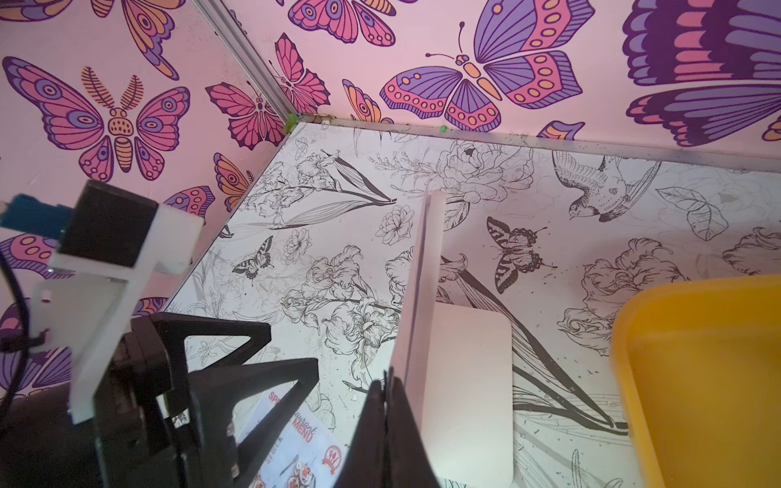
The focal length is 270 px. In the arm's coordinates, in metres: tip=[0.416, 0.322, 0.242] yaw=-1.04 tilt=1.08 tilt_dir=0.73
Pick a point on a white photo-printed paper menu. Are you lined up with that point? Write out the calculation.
White photo-printed paper menu: at (307, 454)
Spot straight below the gripper: (464, 421)
Error right in the image ~ -0.179 m
Error up in the image ~ -0.030 m
Image right, in the arm's axes = (cos(yaw), sin(yaw)) = (cos(-1.04), sin(-1.04)) = (0.506, -0.862)
Image up, in the arm's axes = (-sin(yaw), cos(yaw)) = (0.862, 0.506)
Move = error right * image right + error up * image up = -0.179 * (0.506, -0.862) + (-0.030) * (0.862, 0.506) = (-0.116, 0.139) m
Target = tip + move = (0.416, 0.322) + (-0.116, 0.139) = (0.300, 0.461) m
Distance to move = sqrt((-0.116)**2 + 0.139**2) = 0.181 m
Lined up (within 0.02 m)? 0.181 >= 0.02, so no
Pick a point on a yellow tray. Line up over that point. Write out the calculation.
Yellow tray: at (695, 351)
Spot straight below the gripper: (464, 421)
Error right in the image ~ 0.200 m
Error up in the image ~ 0.046 m
Image right, in the arm's axes = (cos(yaw), sin(yaw)) = (cos(-1.04), sin(-1.04)) = (0.506, -0.862)
Image up, in the arm's axes = (-sin(yaw), cos(yaw)) = (0.862, 0.506)
Move = error right * image right + error up * image up = 0.200 * (0.506, -0.862) + 0.046 * (0.862, 0.506) = (0.141, -0.149) m
Target = tip + move = (0.416, 0.322) + (0.141, -0.149) = (0.557, 0.173) m
Distance to move = sqrt(0.141**2 + (-0.149)**2) = 0.205 m
Lined up before moving (within 0.02 m)? 0.205 >= 0.02, so no
